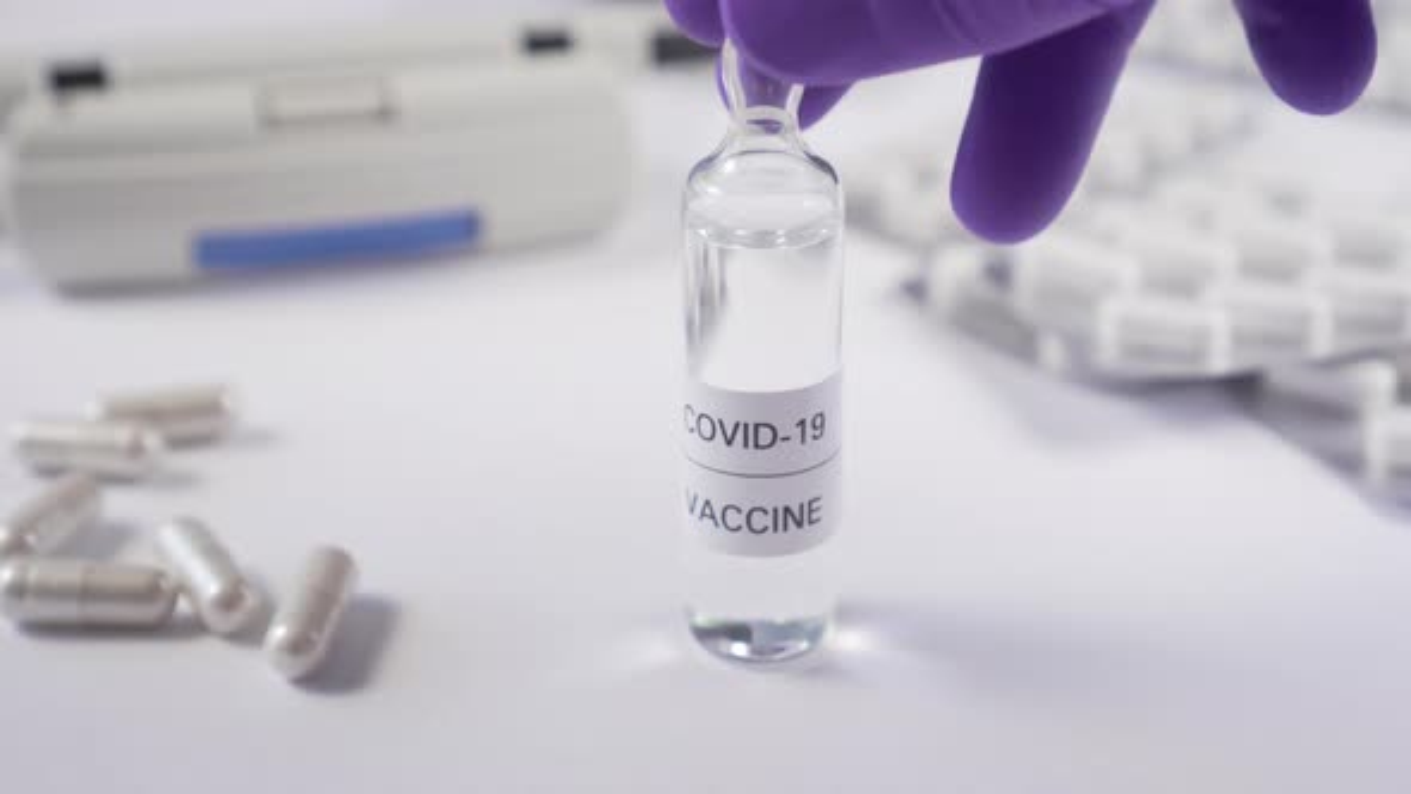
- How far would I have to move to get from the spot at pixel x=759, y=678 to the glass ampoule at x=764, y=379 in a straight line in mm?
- 33mm.
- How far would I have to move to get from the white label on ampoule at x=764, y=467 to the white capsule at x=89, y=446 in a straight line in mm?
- 96mm.
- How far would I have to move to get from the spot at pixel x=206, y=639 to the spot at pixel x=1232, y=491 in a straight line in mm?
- 125mm.
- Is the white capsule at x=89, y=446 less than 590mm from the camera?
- Yes.
